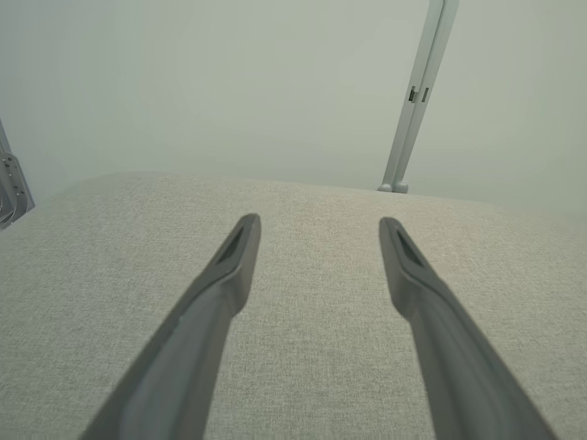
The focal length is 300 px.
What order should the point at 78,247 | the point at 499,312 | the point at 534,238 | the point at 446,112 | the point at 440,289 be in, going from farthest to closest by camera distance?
the point at 446,112 → the point at 534,238 → the point at 78,247 → the point at 499,312 → the point at 440,289

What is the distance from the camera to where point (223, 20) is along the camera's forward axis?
1.985ft

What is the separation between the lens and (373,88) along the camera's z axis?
68.4 centimetres

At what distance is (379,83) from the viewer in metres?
0.68

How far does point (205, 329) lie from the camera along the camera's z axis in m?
0.07

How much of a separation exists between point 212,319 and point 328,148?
72.4cm

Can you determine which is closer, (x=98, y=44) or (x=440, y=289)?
(x=440, y=289)

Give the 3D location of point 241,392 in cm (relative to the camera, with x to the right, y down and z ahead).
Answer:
(-3.5, 11.7, 20.8)

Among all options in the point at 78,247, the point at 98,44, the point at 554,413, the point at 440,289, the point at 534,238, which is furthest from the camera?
the point at 98,44

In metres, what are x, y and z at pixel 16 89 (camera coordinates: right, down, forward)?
(-0.608, -0.287, 0.652)

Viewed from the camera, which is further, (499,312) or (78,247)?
(78,247)

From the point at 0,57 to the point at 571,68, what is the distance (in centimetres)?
131.0

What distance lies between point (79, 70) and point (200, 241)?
587mm

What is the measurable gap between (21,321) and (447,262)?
0.40m

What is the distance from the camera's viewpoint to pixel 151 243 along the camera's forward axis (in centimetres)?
32.3

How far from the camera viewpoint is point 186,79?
2.170 ft

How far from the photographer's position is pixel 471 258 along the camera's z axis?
1.113 feet

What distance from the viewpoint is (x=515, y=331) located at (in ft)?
0.85

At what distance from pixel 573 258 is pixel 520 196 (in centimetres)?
59.5

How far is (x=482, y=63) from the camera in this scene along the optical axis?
0.66 metres

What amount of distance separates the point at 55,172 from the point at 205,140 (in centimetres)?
39.3

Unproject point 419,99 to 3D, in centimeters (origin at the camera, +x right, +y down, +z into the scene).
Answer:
(31.0, -29.5, 70.2)
